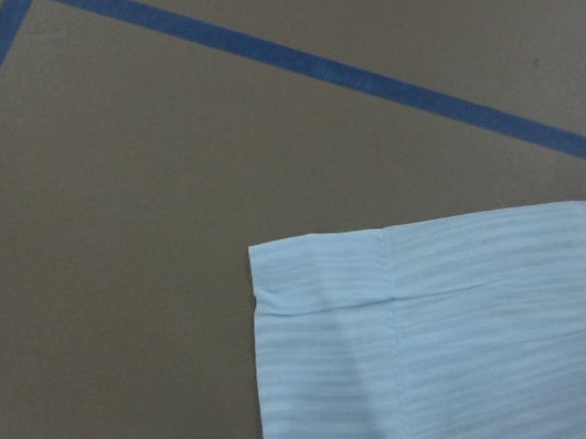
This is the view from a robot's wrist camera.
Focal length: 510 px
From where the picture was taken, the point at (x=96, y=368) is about 164 mm away.
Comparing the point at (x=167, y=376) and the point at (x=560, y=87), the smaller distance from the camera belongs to the point at (x=167, y=376).
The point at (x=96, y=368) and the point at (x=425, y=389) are 108 mm apart.
